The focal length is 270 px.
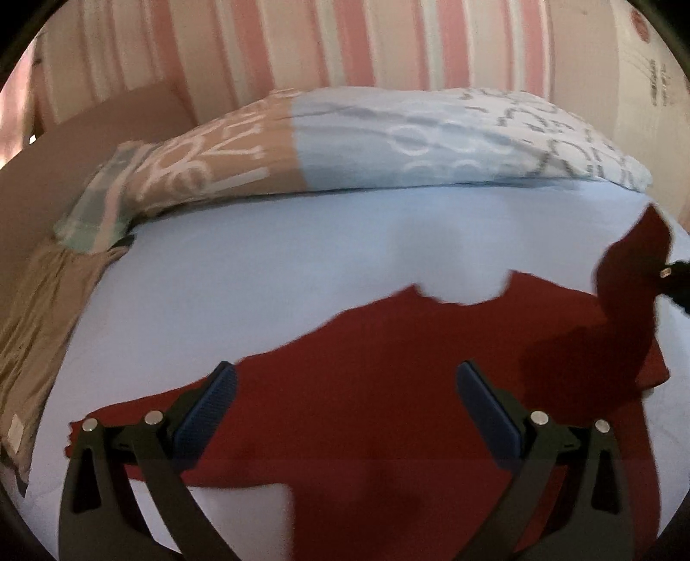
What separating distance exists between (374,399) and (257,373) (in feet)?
0.425

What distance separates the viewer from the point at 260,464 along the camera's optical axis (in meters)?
0.195

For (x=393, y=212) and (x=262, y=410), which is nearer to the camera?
(x=262, y=410)

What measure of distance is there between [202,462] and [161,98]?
1681mm

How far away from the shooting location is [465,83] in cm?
103.6

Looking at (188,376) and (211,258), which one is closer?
(188,376)

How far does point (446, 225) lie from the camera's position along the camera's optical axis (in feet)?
1.372

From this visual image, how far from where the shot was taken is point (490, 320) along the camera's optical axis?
0.891 ft

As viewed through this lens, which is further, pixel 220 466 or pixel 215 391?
pixel 220 466

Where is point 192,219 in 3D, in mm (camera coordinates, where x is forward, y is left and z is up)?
(582, 388, 165)

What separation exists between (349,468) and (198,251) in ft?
1.534

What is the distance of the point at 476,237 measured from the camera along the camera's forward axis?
0.389 meters

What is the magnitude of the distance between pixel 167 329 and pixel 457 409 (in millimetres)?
400

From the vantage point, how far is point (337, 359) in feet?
0.892

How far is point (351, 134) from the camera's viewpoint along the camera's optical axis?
48.8 cm

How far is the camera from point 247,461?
198 millimetres

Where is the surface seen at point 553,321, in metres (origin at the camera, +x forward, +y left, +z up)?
(0.248, -0.254, -0.046)

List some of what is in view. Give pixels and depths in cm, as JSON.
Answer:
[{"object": "light blue bedsheet", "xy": [280, 268], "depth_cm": 39.9}]
